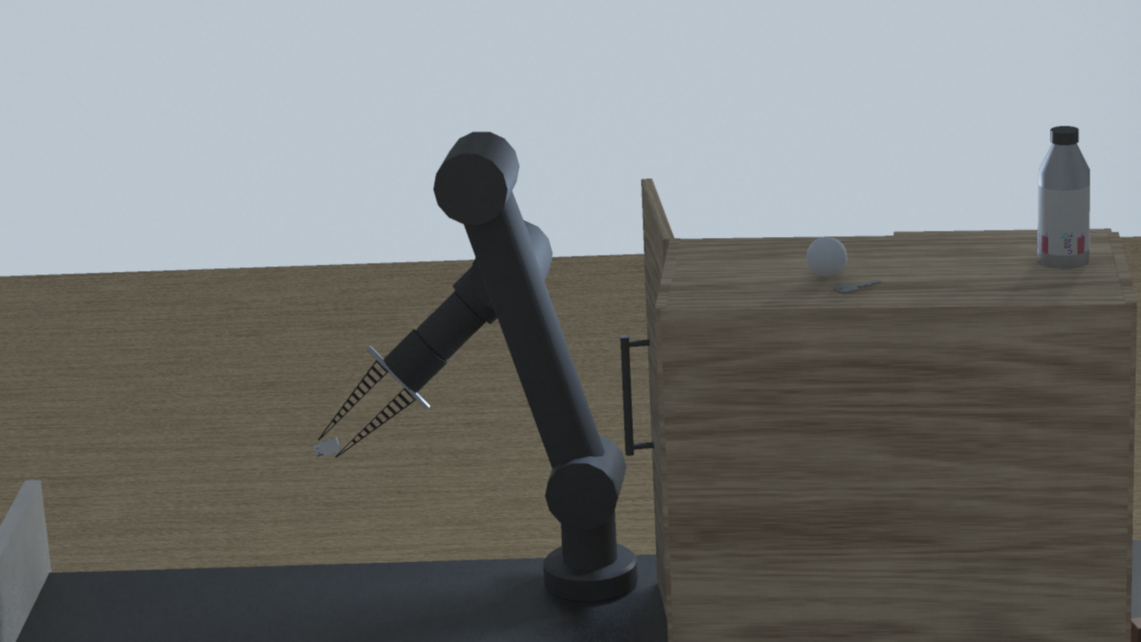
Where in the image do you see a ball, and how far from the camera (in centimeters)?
(826, 257), 303.1 centimeters

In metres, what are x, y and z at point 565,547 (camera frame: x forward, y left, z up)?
(3.579, 0.006, -0.282)

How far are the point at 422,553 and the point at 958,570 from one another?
3042 mm

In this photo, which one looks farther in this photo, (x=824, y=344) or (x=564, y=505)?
(x=564, y=505)

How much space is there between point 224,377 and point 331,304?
0.562m

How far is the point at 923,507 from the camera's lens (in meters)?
3.027

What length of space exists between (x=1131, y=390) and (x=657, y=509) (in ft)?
2.471

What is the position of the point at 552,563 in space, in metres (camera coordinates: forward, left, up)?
(3.592, 0.023, -0.303)

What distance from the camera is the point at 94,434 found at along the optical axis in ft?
22.070

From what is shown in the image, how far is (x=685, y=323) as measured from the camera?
2984mm

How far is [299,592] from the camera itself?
3631 millimetres

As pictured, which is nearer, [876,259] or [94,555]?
[876,259]

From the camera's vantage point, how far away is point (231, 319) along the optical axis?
24.462ft

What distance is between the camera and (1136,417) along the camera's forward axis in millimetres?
6519

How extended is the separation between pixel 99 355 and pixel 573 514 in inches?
153.63

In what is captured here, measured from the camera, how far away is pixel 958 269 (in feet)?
10.037

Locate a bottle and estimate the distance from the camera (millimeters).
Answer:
[1063, 202], 3020 millimeters

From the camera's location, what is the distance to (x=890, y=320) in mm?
2961

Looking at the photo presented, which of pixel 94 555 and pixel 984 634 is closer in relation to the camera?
pixel 984 634
